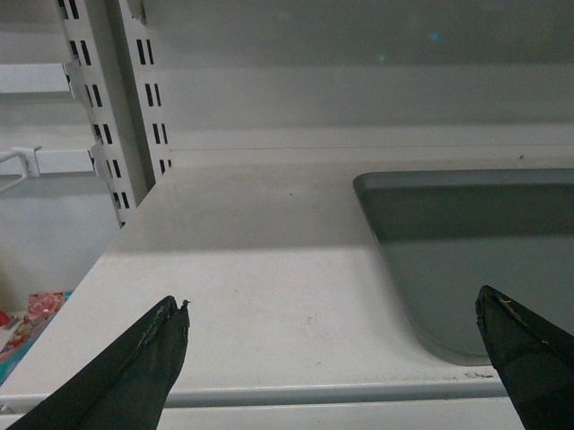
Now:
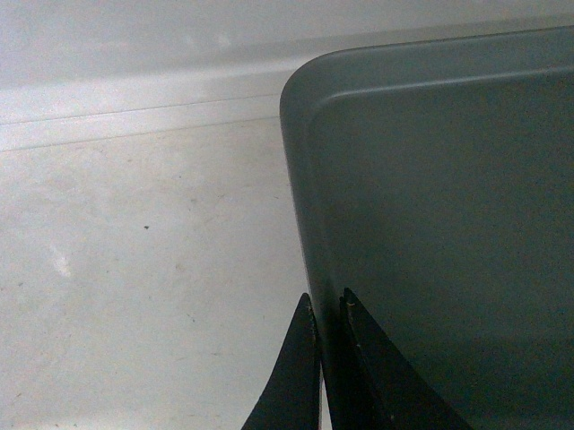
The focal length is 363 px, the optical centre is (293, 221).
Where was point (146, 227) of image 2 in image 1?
[290, 194]
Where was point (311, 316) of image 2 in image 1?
on the gripper
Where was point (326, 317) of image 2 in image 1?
on the gripper
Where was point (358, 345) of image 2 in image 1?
on the gripper
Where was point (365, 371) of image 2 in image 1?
on the gripper
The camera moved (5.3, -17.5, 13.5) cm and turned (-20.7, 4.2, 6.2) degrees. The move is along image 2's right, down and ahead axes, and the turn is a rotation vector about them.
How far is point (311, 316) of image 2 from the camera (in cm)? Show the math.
Match in image 1: it moves with the camera, so can't triangulate
Estimated depth ≈ 8.4 cm
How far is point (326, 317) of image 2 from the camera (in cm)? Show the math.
Match in image 1: it moves with the camera, so can't triangulate
Estimated depth ≈ 9.4 cm
